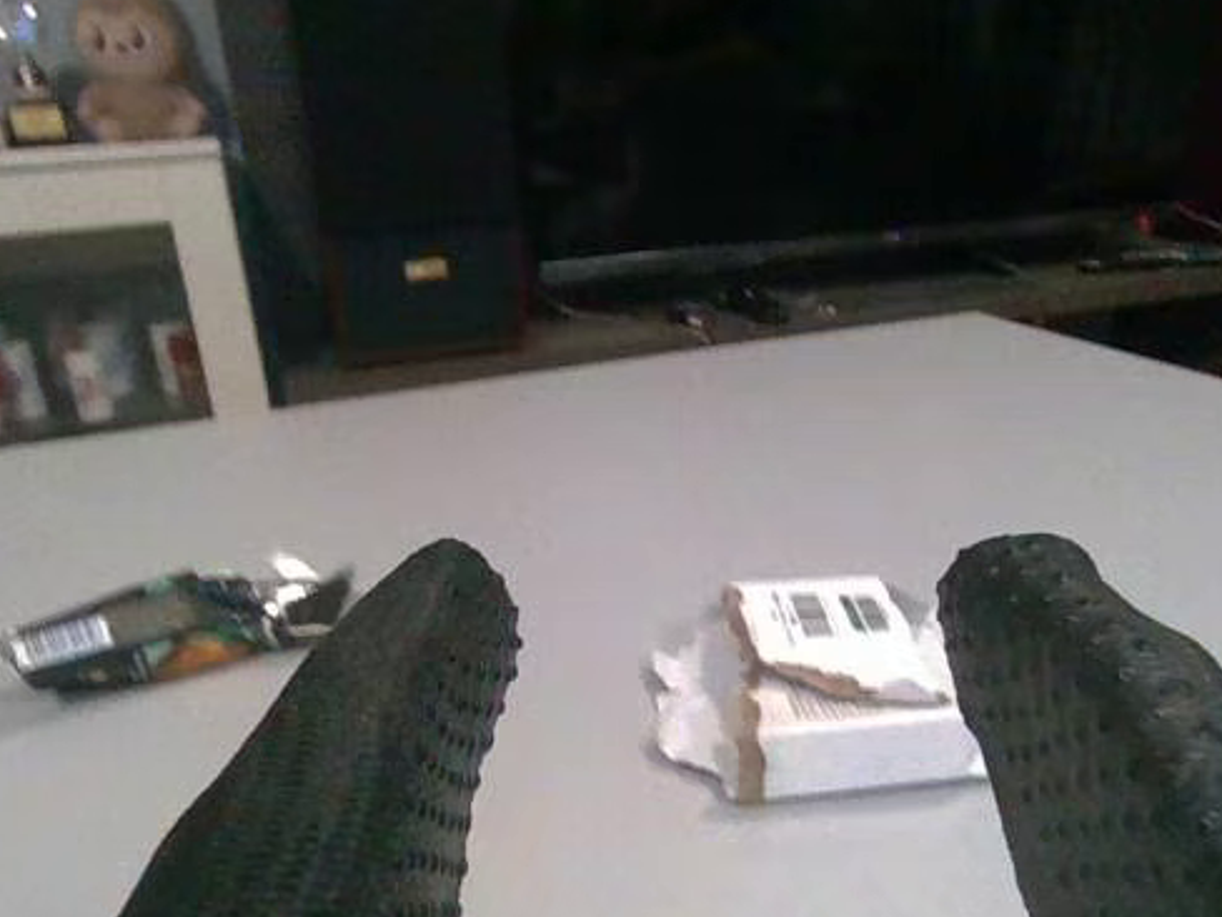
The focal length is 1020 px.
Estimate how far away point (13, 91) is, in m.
1.174
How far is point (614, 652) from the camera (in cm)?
39.3
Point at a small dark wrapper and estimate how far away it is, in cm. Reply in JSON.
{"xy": [184, 622], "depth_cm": 38.2}
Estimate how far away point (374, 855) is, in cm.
6.3
